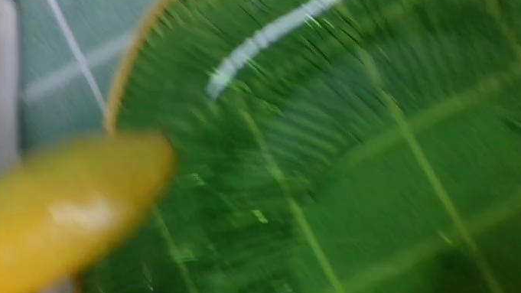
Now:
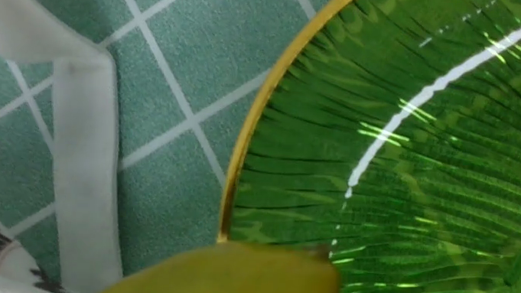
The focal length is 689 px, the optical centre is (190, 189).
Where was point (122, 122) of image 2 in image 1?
[21, 60]
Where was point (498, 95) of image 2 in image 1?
[309, 55]
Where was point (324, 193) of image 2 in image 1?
[184, 121]
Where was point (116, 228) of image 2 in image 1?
[12, 147]
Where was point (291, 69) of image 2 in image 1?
[160, 19]
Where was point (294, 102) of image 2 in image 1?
[162, 46]
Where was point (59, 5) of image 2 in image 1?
out of view
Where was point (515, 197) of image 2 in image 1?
[319, 131]
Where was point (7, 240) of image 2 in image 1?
out of view
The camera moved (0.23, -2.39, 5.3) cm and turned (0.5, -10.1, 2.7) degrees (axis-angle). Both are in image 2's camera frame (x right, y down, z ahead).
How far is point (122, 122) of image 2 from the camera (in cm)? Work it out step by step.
Same point in image 1: (21, 60)
Lens distortion: small
With the camera's turn undone = (21, 60) rotated by (-0.5, 10.1, -2.7) degrees = (140, 75)
Disparity in y = 75 - 122 = -47 px
Pixels from centre = 75 - 189 = -114 px
Depth = (focal length · move down - pixels from centre · move ahead) / disparity = (689 · (-2.39) - (-114) · 5.3) / (-47) = (-1646.71 - (-604.2)) / (-47) = -1042.51 / (-47) = 22.2 cm
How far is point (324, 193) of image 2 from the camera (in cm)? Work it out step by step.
Same point in image 1: (184, 121)
Lens distortion: small
With the camera's turn undone = (184, 121) rotated by (-0.5, 10.1, -2.7) degrees = (303, 124)
Disparity in y = 124 - 193 = -69 px
Pixels from centre = 124 - 189 = -65 px
Depth = (focal length · move down - pixels from centre · move ahead) / disparity = (689 · (-2.39) - (-65) · 5.3) / (-69) = (-1646.71 - (-344.5)) / (-69) = -1302.21 / (-69) = 18.9 cm
